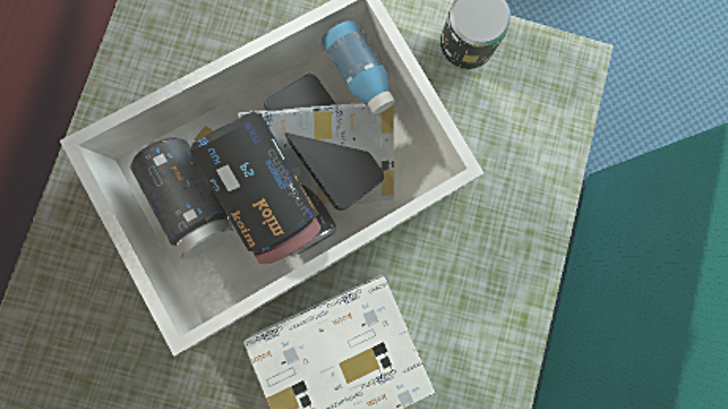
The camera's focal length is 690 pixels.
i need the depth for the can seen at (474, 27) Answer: 0.792m
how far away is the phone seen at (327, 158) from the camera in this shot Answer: 0.813m
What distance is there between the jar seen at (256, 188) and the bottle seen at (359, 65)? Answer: 0.189m
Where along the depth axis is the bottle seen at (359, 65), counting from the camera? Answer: 0.787m
